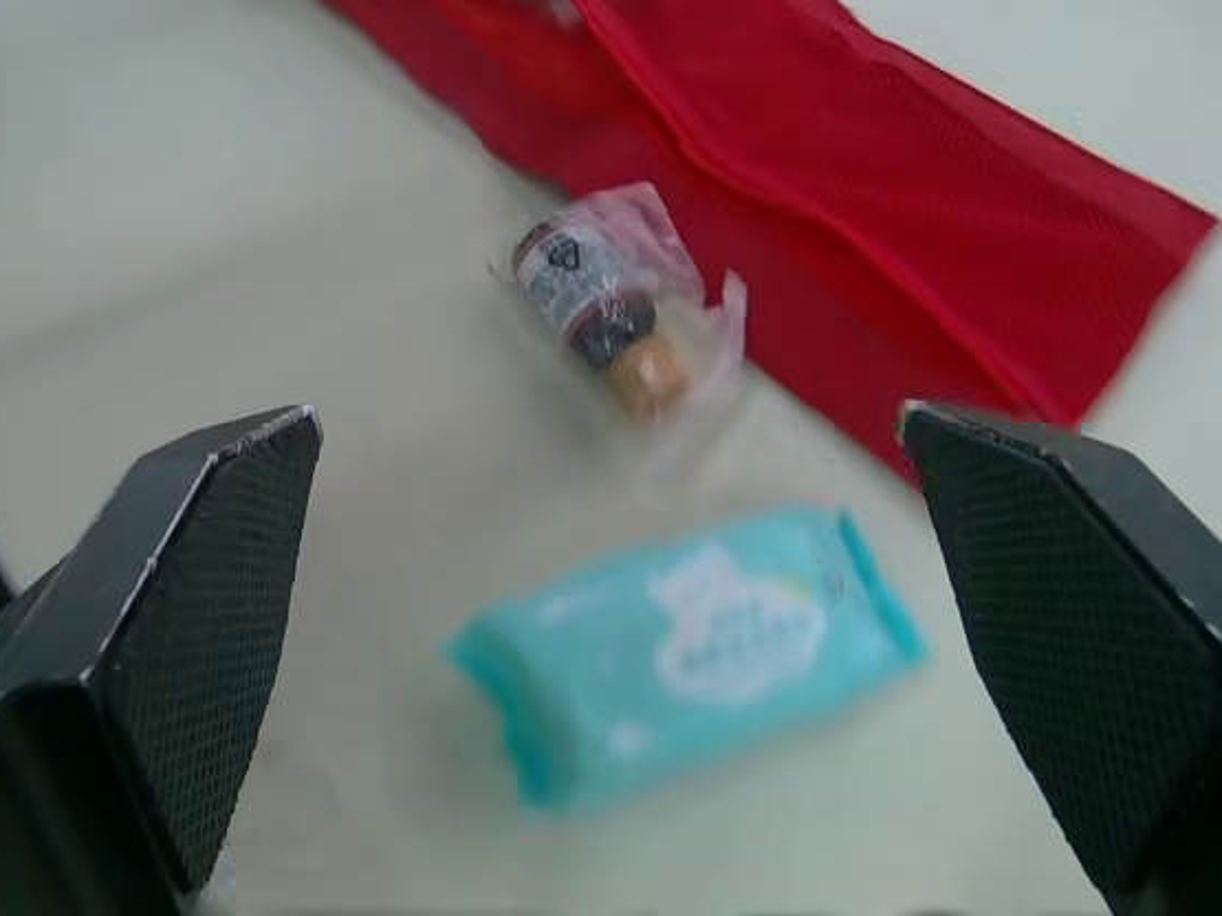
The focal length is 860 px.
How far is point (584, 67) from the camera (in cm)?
30.9
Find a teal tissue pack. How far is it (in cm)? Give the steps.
Position in the image: (677, 652)
Edge pixels: (647, 545), (725, 751)
Apparent size = sqrt((725 - 647)^2 + (751 - 545)^2) = 220 px
Real size ≈ 4.7 cm
Depth = focal length * real size / apparent size = 860 * 4.7 / 220 = 18.4 cm
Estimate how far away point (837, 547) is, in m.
0.210
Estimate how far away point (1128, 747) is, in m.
0.064
